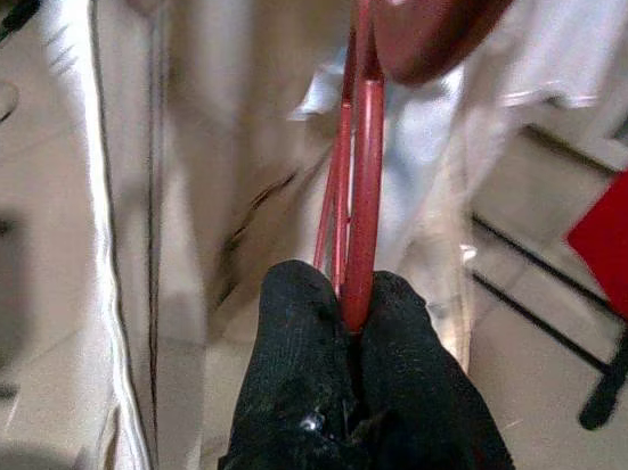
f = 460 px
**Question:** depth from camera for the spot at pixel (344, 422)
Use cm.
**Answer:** 6.1 centimetres

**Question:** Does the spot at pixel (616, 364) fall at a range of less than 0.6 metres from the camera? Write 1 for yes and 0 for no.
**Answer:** 0

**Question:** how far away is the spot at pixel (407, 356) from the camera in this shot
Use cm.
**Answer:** 6.8 centimetres

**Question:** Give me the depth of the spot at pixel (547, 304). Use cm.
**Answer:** 95.5 centimetres

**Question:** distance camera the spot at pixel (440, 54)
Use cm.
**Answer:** 5.9 centimetres

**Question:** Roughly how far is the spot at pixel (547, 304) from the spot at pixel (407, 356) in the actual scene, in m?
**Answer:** 1.008 metres

